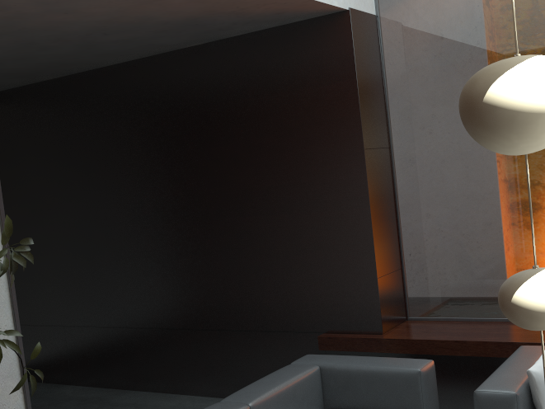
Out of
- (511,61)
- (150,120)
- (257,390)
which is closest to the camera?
(511,61)

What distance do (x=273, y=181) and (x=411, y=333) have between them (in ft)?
5.24

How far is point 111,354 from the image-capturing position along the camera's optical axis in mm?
7035

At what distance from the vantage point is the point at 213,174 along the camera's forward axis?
20.1ft

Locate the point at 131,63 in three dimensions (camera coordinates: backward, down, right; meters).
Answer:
(-6.52, -1.23, -1.23)

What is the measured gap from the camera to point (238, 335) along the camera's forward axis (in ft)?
20.2

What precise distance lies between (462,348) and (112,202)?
11.4 feet

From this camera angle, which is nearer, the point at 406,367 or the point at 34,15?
the point at 406,367

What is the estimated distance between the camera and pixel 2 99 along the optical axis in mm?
7525

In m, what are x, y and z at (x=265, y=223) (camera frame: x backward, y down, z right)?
(-5.89, 0.15, -0.06)

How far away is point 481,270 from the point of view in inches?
213

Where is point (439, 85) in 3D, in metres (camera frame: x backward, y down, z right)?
(-5.47, -0.90, 1.26)

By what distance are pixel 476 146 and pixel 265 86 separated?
5.54 ft

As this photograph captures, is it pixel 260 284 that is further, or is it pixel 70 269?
pixel 70 269

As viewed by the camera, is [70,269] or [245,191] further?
[70,269]

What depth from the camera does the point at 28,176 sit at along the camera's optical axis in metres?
7.43

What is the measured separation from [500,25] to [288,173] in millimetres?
1906

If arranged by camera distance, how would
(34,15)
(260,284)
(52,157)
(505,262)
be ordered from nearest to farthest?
(34,15) < (505,262) < (260,284) < (52,157)

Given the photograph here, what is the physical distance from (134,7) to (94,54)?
1.53 metres

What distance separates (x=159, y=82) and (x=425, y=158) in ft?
7.81

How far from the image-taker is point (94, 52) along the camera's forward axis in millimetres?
5984

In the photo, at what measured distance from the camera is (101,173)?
6.86 m

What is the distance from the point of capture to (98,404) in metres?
6.61
